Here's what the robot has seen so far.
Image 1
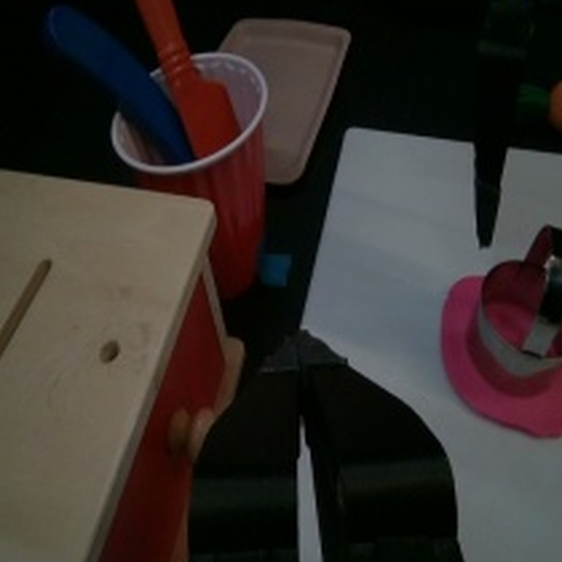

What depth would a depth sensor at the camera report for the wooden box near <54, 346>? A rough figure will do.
18 cm

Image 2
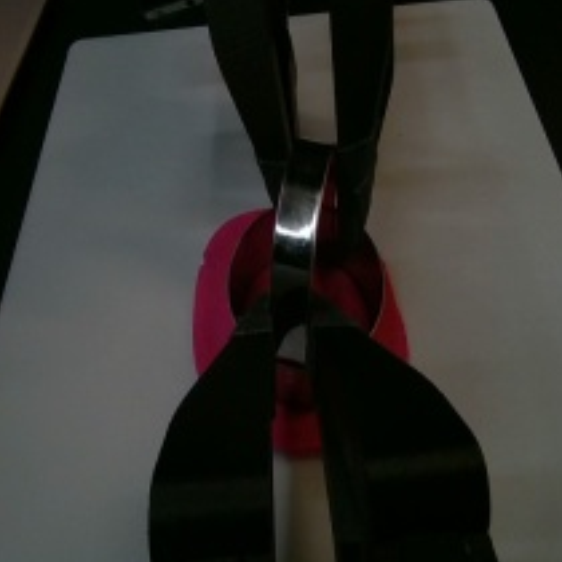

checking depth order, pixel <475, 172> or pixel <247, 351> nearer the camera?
Pixel <247, 351>

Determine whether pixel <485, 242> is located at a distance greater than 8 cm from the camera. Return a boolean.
True

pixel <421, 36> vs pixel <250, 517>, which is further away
Pixel <421, 36>

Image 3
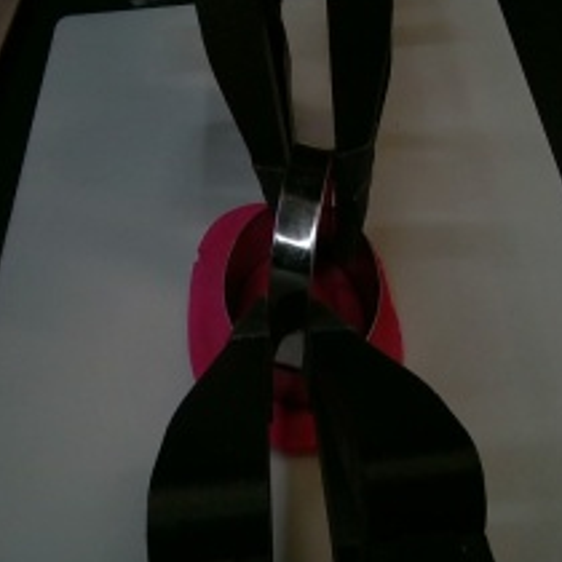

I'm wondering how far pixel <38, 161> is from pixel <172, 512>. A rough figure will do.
19 cm

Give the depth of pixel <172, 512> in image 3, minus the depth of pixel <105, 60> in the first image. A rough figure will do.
-17 cm

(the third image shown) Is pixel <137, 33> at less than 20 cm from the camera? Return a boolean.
False

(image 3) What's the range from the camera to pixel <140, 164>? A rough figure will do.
21 cm

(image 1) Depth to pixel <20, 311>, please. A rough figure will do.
19 cm

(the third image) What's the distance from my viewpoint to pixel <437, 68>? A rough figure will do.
22 cm

